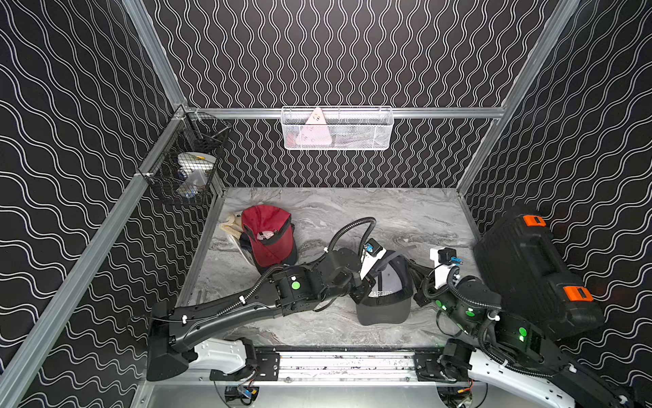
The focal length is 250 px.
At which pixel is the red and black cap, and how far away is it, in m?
(268, 232), 0.953 m
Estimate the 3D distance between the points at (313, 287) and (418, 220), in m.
0.762
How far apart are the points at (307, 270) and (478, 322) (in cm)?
34.6
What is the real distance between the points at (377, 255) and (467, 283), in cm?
18.1
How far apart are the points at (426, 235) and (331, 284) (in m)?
0.705
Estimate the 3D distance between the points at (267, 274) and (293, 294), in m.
0.060
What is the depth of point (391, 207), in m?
1.165
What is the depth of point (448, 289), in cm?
56.4
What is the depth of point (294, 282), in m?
0.476
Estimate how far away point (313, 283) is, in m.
0.503
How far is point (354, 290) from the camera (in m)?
0.570
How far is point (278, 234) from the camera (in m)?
0.945
